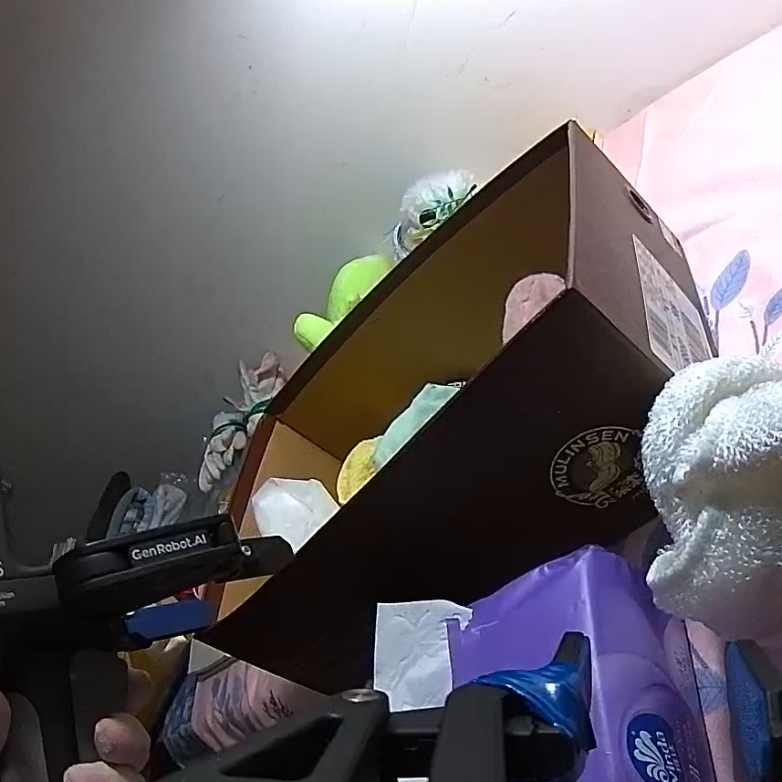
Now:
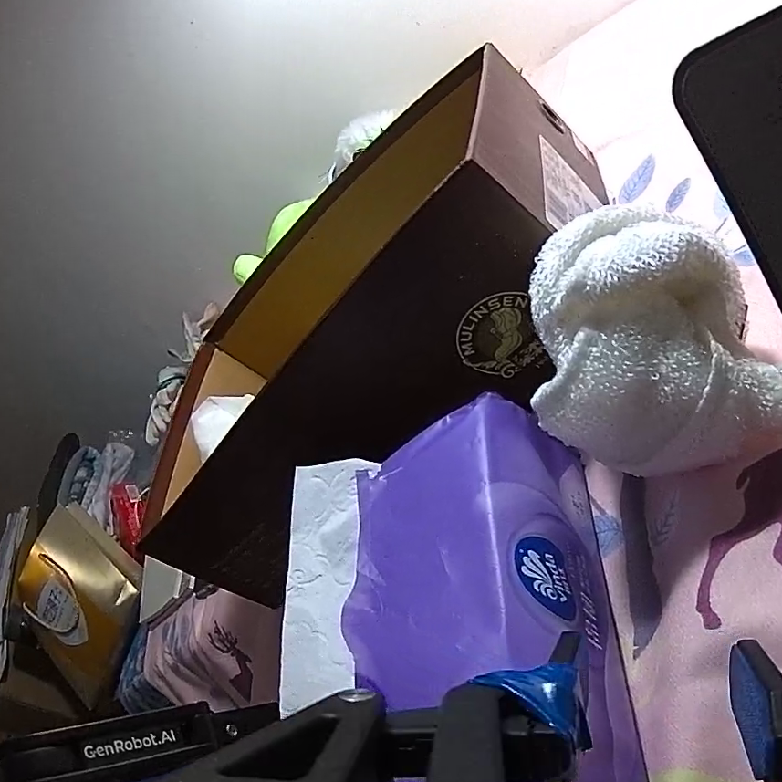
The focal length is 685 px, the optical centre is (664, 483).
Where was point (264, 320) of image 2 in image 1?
[329, 397]
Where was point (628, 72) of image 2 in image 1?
[712, 150]
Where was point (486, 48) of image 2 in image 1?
[569, 127]
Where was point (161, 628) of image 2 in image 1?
[210, 682]
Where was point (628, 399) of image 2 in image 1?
[753, 586]
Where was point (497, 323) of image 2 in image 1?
[595, 457]
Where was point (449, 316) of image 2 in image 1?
[543, 450]
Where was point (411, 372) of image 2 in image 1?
[500, 503]
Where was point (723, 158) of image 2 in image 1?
out of view
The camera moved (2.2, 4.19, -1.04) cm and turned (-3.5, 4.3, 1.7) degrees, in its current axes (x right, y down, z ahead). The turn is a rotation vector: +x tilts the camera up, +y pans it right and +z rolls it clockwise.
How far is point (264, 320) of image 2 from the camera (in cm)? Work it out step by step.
In image 1: (329, 397)
Lens distortion: too large to triangulate
Estimated depth ~ 45.6 cm
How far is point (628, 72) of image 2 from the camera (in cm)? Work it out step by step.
In image 1: (712, 150)
Lens distortion: too large to triangulate
Estimated depth ~ 46.9 cm
